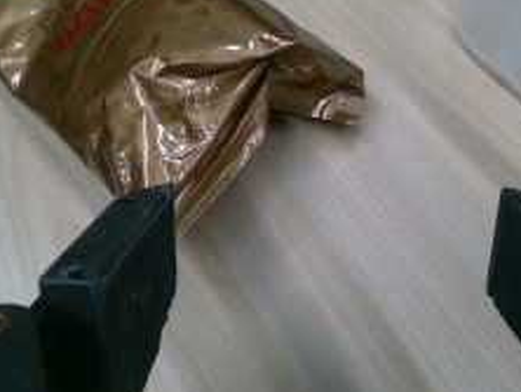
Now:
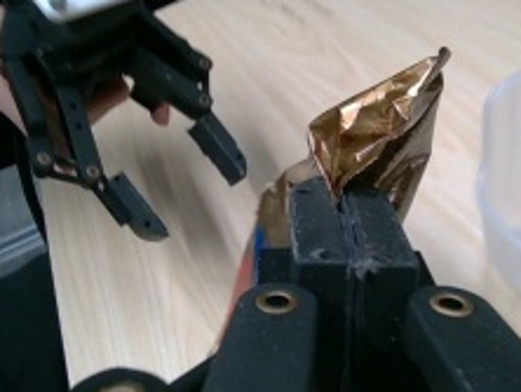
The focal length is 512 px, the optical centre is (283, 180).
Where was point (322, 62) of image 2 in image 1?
out of view
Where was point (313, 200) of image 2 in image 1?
moved
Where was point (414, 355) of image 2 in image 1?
on the gripper
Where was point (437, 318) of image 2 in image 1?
on the gripper
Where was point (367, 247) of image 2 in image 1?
on the gripper
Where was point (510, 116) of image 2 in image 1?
out of view
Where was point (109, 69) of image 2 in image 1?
out of view
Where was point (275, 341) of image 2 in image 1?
on the gripper
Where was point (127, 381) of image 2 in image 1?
on the gripper
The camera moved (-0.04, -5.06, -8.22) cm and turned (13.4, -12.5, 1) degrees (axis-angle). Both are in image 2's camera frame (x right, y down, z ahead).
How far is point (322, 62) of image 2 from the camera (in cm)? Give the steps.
In image 1: out of view, so can't triangulate
Depth by eye ≈ 41.9 cm
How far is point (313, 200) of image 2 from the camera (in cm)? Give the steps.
In image 1: it moved, so can't triangulate
Depth by eye ≈ 9.9 cm
